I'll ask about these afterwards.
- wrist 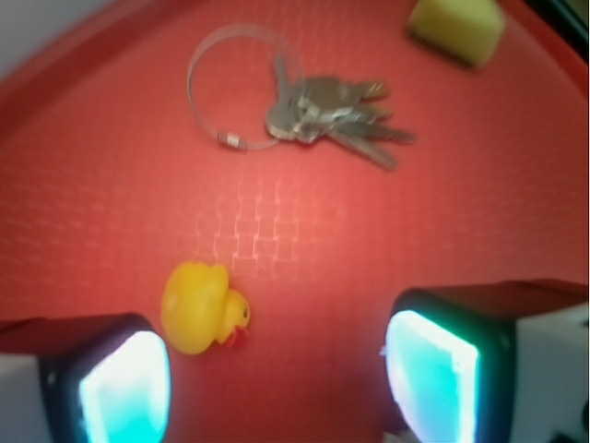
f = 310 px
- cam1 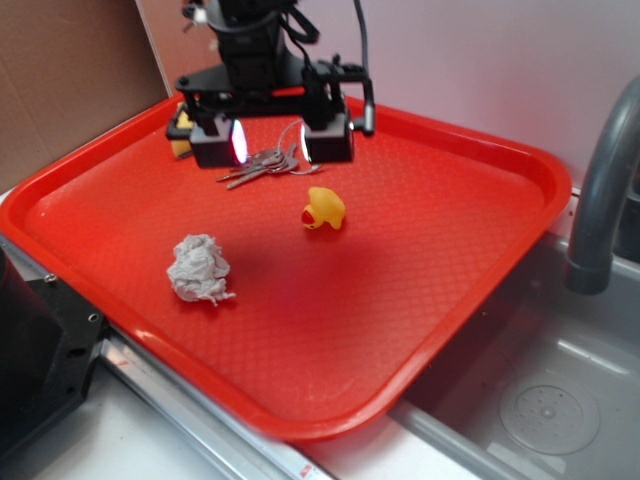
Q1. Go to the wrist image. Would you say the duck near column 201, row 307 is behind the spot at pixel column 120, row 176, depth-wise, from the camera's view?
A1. no

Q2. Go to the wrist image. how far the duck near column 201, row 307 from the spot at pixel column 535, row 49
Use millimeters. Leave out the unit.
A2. 237

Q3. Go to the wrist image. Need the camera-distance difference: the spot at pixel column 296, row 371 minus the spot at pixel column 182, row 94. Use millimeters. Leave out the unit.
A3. -22

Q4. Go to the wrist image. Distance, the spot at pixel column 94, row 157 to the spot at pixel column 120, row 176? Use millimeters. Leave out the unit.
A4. 15

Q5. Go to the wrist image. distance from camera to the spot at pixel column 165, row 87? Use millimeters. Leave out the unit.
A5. 137

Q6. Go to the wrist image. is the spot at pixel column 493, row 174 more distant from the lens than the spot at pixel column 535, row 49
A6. no

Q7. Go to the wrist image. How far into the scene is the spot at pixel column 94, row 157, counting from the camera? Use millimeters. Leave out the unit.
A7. 128

